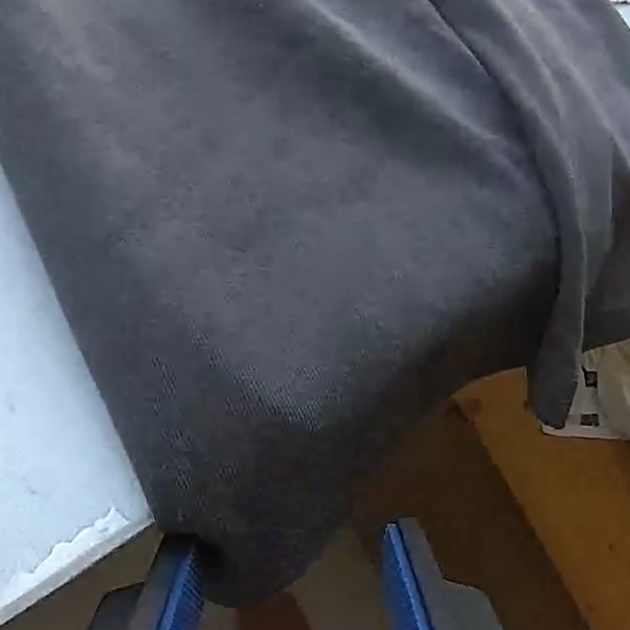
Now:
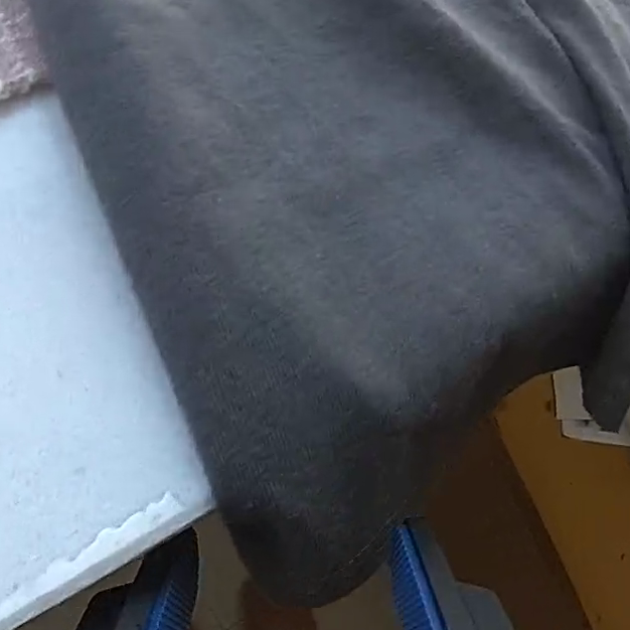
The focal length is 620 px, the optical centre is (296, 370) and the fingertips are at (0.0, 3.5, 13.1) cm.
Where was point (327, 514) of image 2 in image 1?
[256, 525]
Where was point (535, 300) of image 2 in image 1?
[455, 311]
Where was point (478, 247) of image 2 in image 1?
[395, 263]
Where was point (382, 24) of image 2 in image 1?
[298, 59]
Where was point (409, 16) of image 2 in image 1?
[323, 49]
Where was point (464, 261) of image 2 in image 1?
[380, 278]
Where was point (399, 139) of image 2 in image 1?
[314, 167]
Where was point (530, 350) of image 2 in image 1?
[459, 358]
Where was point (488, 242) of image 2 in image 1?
[405, 258]
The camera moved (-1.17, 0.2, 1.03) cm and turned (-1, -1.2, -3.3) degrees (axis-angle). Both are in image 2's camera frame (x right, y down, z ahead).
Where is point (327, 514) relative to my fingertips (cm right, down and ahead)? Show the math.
In image 1: (256, 525)
Lens distortion: small
Corrected for the turn = (256, 525) rotated by (1, 1.2, 3.3) degrees = (261, 511)
Disparity in x = 261 − 327 = -66 px
Pixels from centre = 261 − 296 = -35 px
Depth = (focal length × move right − pixels from centre × move ahead) / disparity = (620 × (-1.17) − (-35) × 1.03) / (-66) = (-725.4 − (-36.05)) / (-66) = -689.35 / (-66) = 10.4 cm
Right of the camera = (x − centre x) × depth / focal length = (327 − 296) × 10.4 / 620 = 0.5 cm
Down from the camera = (y − centre y) × depth / focal length = (514 − 370) × 10.4 / 620 = 2.4 cm
From the fingertips = (right, down, depth) − fingertips = (0.5, 2.4, 10.4) − (0.0, 3.5, 13.1) = (0.5, -1.1, -2.7) cm
If I closed now, would that point be between the fingertips? maybe
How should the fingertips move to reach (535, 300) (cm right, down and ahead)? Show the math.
In image 1: (455, 311)
Lens distortion: too large to triangulate
Depth ≈ 11.7 cm
Right of the camera ≈ 4.8 cm
Down from the camera ≈ -1.4 cm
From the fingertips = (right, down, depth) − fingertips = (4.8, -1.4, 11.7) − (0.0, 3.5, 13.1) = (4.8, -4.9, -1.4) cm
If I closed now, would that point be between the fingertips? no
